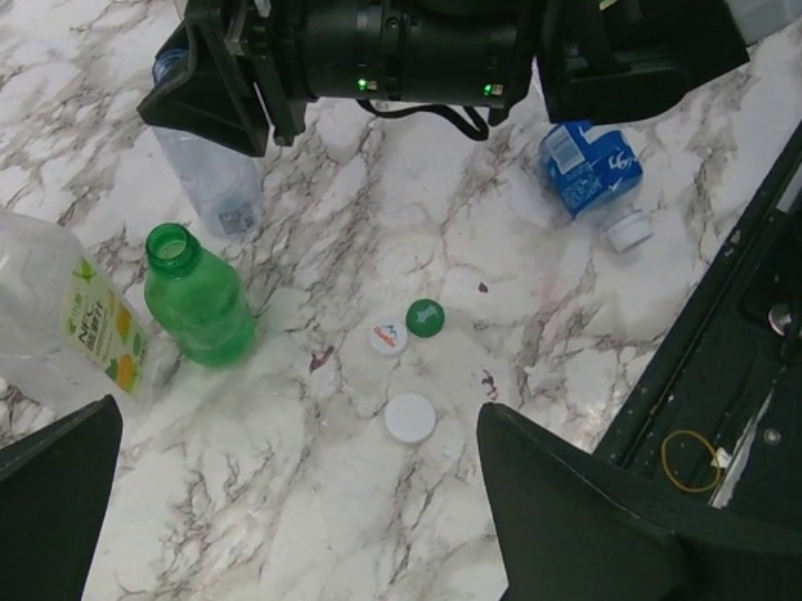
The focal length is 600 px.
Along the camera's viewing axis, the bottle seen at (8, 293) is 29.7 centimetres out.
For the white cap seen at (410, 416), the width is 3.8 centimetres.
